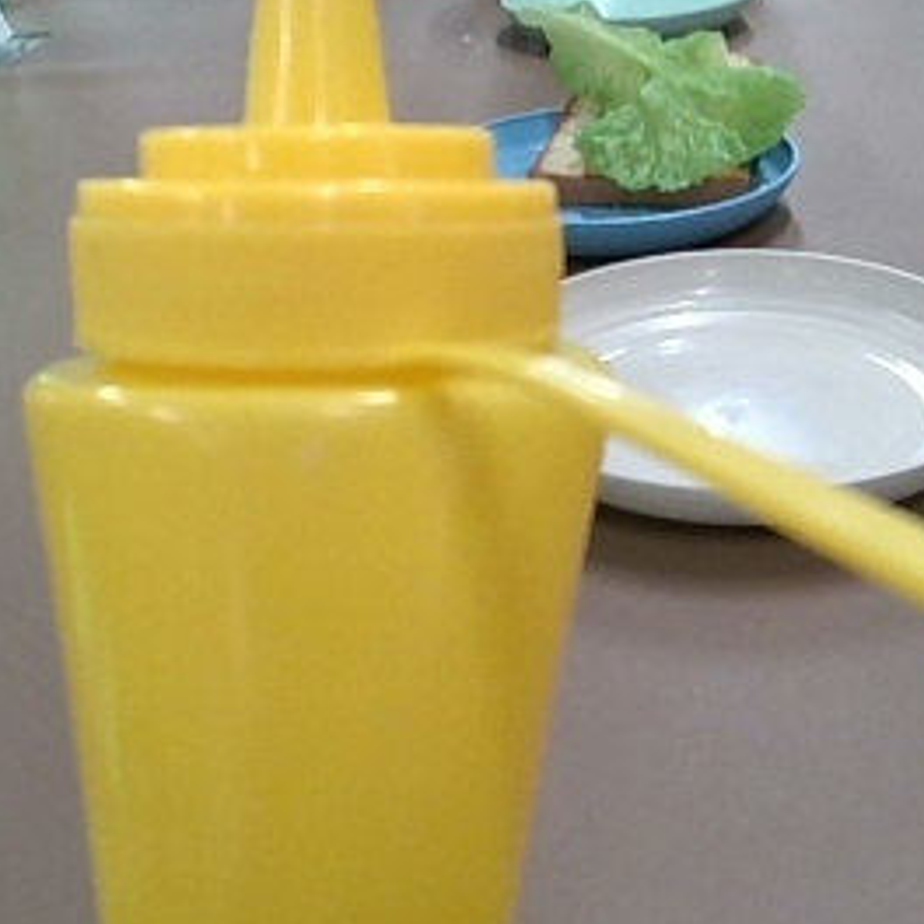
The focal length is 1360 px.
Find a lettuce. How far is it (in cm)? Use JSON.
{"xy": [691, 110], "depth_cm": 69.1}
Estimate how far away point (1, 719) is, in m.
0.388
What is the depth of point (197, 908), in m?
0.099
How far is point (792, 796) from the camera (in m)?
0.340
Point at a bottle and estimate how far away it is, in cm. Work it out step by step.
Pixel: (316, 544)
Opposite edges: (52, 559), (593, 490)
Apparent size = √((593 - 52)² + (559 - 490)²) = 545 px
Actual size ≈ 3.9 cm
Distance from the camera = focal length · actual size / apparent size = 1360 · 3.9 / 545 = 9.7 cm
